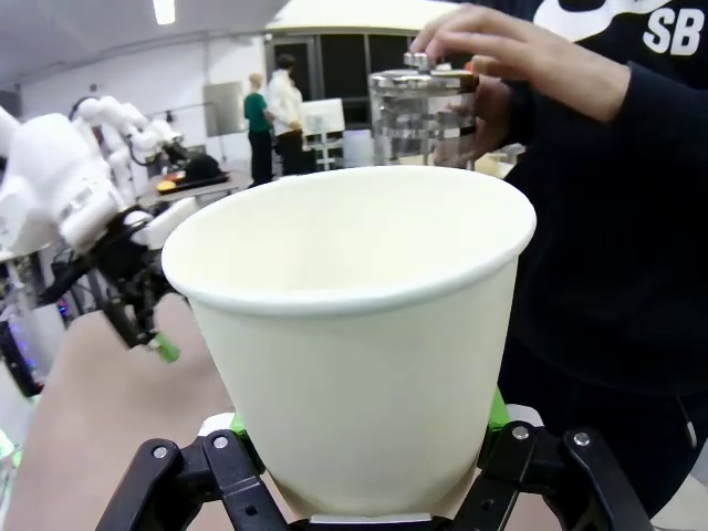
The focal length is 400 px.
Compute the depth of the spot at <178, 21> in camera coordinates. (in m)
4.1

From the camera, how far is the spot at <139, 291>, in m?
0.4

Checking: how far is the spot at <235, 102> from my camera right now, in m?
5.5

